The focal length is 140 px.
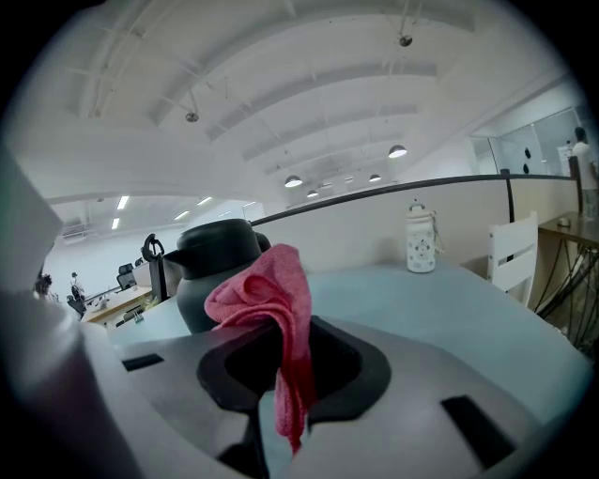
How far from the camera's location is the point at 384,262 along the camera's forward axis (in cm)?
44.4

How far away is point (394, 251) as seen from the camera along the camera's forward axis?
1.402 feet

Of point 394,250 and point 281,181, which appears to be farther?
point 281,181

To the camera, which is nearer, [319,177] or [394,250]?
[394,250]

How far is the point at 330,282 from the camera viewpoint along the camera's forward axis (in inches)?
16.49

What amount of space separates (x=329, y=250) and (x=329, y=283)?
125mm

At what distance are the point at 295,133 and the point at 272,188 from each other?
8.838 feet

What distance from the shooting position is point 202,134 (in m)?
2.488

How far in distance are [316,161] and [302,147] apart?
1079 mm

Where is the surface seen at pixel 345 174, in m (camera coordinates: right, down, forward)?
(2.038, -2.883, 5.720)

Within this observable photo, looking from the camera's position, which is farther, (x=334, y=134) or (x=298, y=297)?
(x=334, y=134)

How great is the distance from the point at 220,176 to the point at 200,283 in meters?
4.034

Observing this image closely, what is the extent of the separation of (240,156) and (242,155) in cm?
8.4

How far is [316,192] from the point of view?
20.618 ft

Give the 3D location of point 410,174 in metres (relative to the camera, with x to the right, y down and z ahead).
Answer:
(4.268, -2.546, 4.312)

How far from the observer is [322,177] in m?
6.041

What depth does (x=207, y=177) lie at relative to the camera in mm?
2826

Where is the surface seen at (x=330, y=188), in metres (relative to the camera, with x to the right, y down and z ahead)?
(1.376, -2.321, 6.089)

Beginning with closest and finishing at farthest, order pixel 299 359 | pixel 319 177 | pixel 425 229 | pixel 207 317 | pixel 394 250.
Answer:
pixel 299 359 → pixel 207 317 → pixel 425 229 → pixel 394 250 → pixel 319 177

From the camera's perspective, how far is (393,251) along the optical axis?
429mm

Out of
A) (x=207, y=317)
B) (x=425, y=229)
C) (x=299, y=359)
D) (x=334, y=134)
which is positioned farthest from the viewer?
(x=334, y=134)

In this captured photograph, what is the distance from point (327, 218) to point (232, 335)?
45.0 centimetres

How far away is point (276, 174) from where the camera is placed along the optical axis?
5.510 metres
